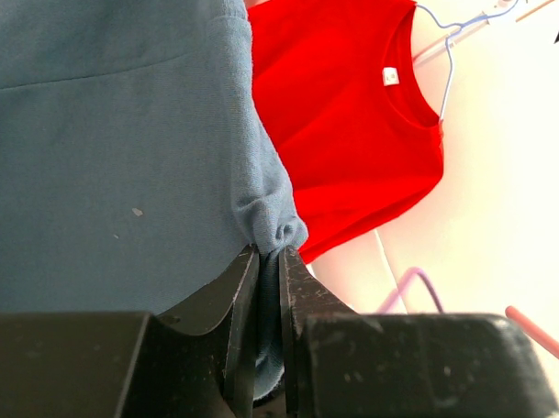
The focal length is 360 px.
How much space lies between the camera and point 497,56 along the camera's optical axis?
63.2 cm

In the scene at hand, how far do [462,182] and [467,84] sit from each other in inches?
7.15

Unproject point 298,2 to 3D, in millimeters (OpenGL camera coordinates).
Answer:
(33, 352, -609)

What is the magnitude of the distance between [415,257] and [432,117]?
0.992ft

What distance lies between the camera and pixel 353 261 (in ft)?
2.563

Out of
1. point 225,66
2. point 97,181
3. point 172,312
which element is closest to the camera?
point 172,312

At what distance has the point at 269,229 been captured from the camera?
0.135m

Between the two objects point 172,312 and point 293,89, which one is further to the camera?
point 293,89

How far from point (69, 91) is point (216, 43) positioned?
10.0 centimetres

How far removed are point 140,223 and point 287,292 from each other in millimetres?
121

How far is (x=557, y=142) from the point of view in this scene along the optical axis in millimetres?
602

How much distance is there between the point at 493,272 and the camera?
658 mm

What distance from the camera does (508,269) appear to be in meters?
0.646

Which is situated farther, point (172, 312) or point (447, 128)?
point (447, 128)

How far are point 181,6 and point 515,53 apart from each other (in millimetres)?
659

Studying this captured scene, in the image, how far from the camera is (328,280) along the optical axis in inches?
31.87

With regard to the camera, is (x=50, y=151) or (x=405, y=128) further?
(x=405, y=128)

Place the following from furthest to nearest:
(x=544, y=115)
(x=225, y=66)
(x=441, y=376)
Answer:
(x=544, y=115) > (x=225, y=66) > (x=441, y=376)

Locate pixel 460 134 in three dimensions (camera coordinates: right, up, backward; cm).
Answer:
(34.0, 14.1, -66.9)

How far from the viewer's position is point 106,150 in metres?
0.198

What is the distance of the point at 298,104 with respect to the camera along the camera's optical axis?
640 mm

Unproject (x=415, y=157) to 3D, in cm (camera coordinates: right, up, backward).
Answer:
(20.8, 7.9, -54.7)

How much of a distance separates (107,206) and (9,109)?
0.259 feet
